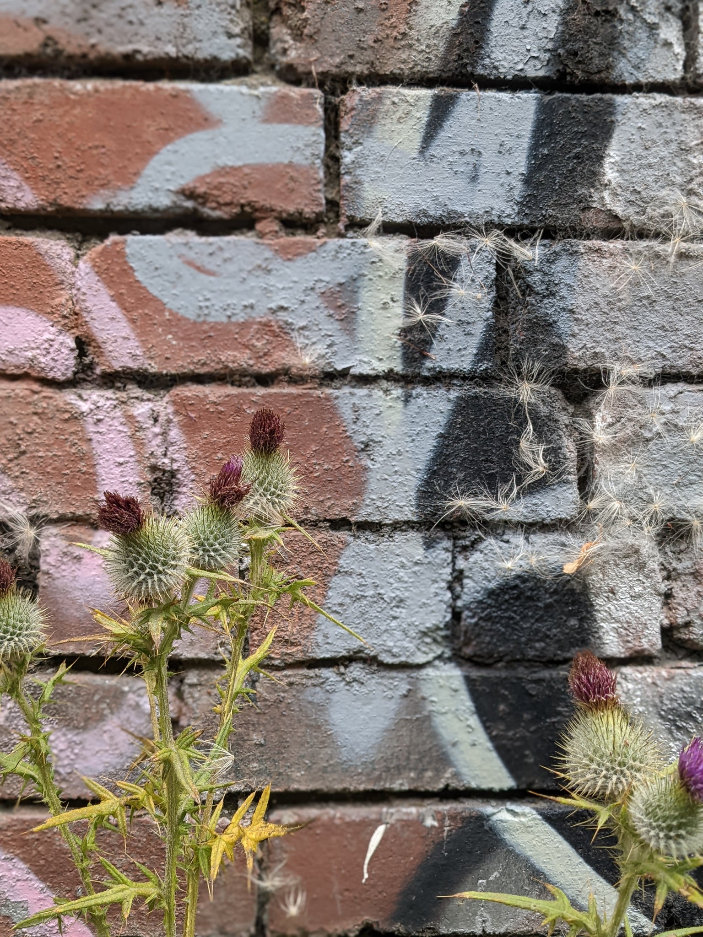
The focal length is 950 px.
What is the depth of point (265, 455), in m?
0.407
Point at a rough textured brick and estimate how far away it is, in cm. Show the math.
Pixel: (282, 305)
Endpoints: (77, 297), (490, 311)
Size in the image = √((490 − 77)² + (311 − 297)²) = 413 px
Physical size ≈ 21.4 cm
Distance from the camera = focal length × physical size ÷ size in the image = 950 × 21.4 ÷ 413 = 49.2 cm
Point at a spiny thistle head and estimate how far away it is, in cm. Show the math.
Pixel: (607, 752)
Endpoints: (559, 758), (658, 747)
Size in the image = √((658 − 559)² + (758 − 747)²) = 100 px
Physical size ≈ 4.2 cm
Distance from the camera = focal length × physical size ÷ size in the image = 950 × 4.2 ÷ 100 = 39.9 cm
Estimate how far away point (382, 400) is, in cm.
49.4
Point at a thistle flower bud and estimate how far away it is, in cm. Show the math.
Pixel: (268, 470)
Endpoints: (264, 410), (274, 522)
Size in the image = √((274 − 264)² + (522 − 410)²) = 112 px
Physical size ≈ 4.8 cm
Distance from the camera = focal length × physical size ÷ size in the image = 950 × 4.8 ÷ 112 = 40.7 cm
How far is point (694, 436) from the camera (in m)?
0.502
